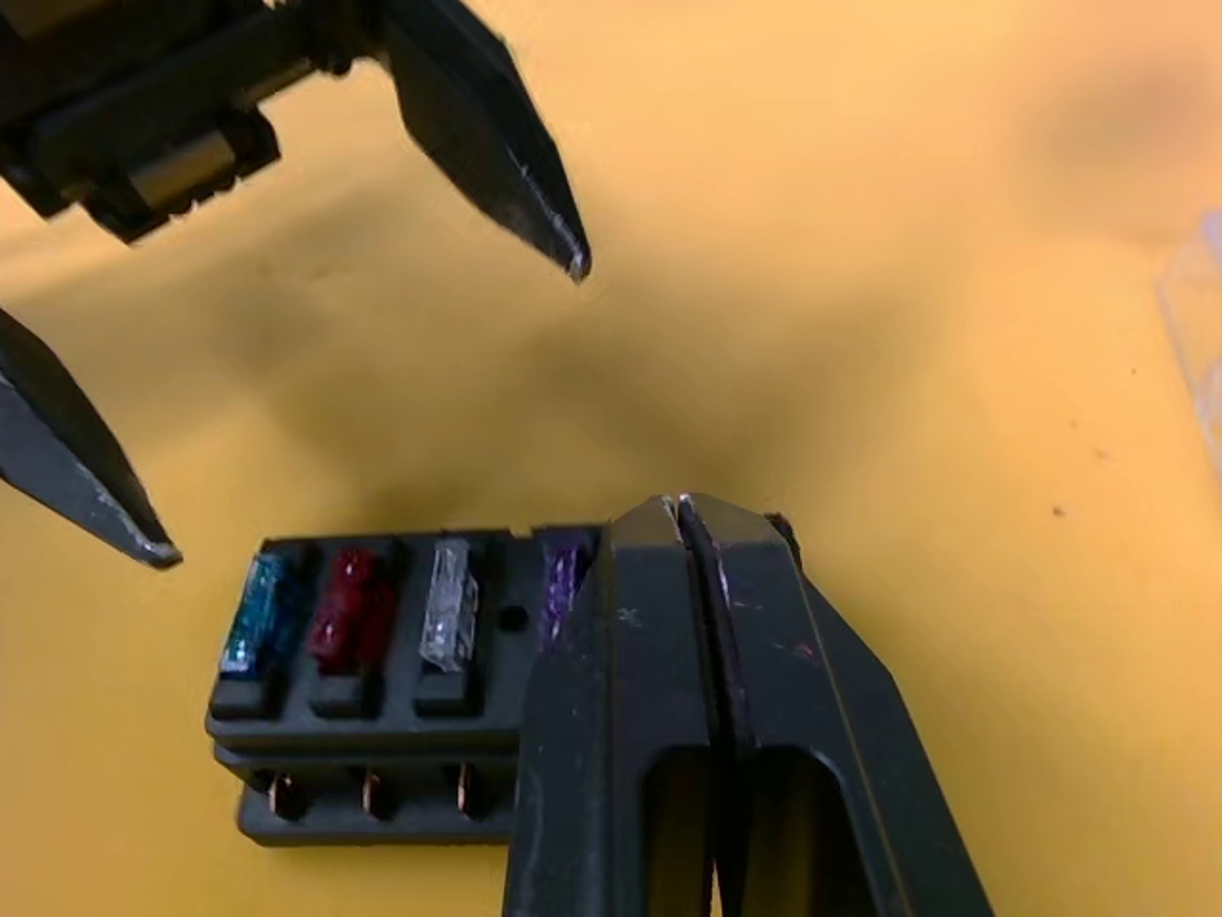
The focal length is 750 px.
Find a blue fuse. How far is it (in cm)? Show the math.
Position in the image: (264, 625)
Endpoints: (246, 679), (287, 558)
Size in the image = √((287 - 246)² + (679 - 558)²) = 128 px
Actual size ≈ 2.1 cm
Depth = focal length × actual size / size in the image = 750 × 2.1 / 128 = 12.3 cm
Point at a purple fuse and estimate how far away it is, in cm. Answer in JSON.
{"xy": [566, 558], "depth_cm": 12.3}
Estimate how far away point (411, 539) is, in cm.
12.9
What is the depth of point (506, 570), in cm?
12.5
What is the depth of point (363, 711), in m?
0.109
